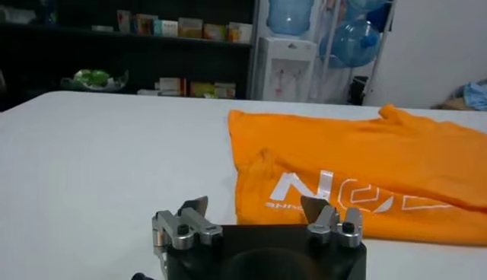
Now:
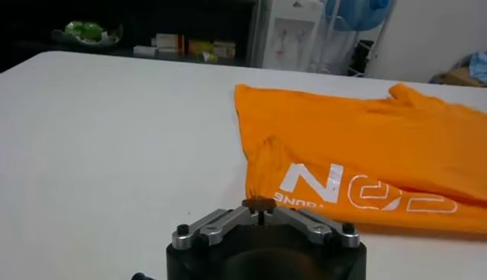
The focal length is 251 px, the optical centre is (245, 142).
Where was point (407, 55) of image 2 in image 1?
[402, 89]
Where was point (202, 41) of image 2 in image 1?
[203, 83]
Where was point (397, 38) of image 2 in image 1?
[390, 73]
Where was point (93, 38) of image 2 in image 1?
[100, 84]
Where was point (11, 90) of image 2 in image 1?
[11, 126]
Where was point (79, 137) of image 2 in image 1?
[74, 167]
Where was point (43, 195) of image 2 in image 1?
[27, 227]
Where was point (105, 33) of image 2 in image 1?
[111, 79]
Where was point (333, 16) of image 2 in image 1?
[327, 55]
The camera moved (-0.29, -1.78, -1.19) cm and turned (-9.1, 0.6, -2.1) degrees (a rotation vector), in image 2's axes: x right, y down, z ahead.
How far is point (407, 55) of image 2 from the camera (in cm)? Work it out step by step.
Same point in image 1: (402, 89)
Lens distortion: small
With the camera's turn undone = (402, 89) rotated by (9.1, -0.6, 2.1) degrees = (408, 52)
Disparity in y = 52 − 55 = -3 px, too small to triangulate
Depth by eye ≈ 199.4 cm
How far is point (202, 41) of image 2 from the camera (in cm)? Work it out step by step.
Same point in image 1: (203, 83)
Lens distortion: small
With the camera's turn undone = (203, 83) rotated by (9.1, -0.6, 2.1) degrees = (201, 37)
Disparity in y = 37 − 41 = -4 px, too small to triangulate
Depth by eye ≈ 169.3 cm
